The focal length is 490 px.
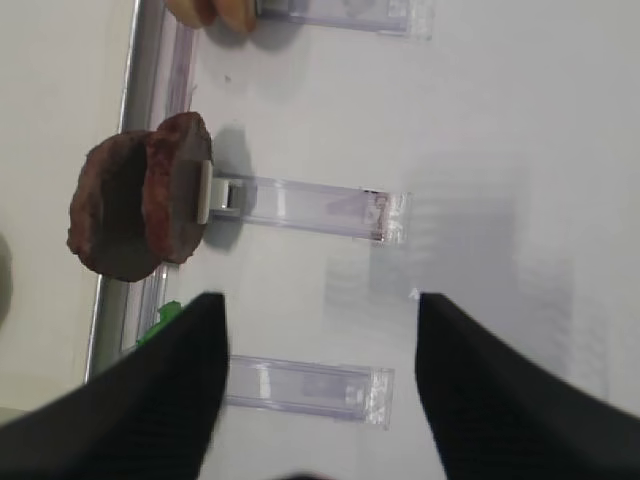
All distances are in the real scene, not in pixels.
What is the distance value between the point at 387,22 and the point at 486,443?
321mm

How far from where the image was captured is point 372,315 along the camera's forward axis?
1.122 ft

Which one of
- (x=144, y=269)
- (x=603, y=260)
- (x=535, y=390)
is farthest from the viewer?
(x=603, y=260)

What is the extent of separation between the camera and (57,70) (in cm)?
34.8

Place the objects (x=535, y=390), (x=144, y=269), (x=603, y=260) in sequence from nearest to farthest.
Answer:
1. (x=535, y=390)
2. (x=144, y=269)
3. (x=603, y=260)

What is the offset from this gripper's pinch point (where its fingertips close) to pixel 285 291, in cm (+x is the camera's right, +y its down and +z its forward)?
(-2.6, 2.2, 22.1)

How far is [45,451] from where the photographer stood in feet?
0.19

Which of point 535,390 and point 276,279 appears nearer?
point 535,390

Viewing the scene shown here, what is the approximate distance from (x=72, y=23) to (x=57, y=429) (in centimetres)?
36.1

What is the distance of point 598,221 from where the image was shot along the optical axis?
0.34 metres

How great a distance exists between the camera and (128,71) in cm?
33.2

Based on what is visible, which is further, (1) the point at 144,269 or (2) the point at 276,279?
(2) the point at 276,279

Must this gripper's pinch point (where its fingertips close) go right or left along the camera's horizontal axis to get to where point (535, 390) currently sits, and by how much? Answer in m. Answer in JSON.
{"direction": "right", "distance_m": 0.033}

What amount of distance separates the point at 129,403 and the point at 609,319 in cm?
35.1

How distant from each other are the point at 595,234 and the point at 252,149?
0.804ft

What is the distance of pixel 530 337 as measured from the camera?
33.9cm

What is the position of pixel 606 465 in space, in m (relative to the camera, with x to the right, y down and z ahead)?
(0.030, 0.026, 0.052)

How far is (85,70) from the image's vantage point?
1.139 ft

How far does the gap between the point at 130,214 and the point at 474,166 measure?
0.23 m

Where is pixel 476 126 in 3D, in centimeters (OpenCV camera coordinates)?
(10.7, -6.8, 34.2)

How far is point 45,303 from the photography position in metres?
0.34

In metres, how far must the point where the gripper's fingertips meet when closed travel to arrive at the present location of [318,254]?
0.22

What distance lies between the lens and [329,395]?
342 mm

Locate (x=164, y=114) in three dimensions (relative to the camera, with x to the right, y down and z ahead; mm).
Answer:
(-112, -78, 348)

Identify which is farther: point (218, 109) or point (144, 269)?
point (218, 109)

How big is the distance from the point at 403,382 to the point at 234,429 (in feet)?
0.40

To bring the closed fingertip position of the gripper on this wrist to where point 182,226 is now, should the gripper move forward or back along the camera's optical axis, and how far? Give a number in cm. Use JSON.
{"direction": "forward", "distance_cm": 15.5}
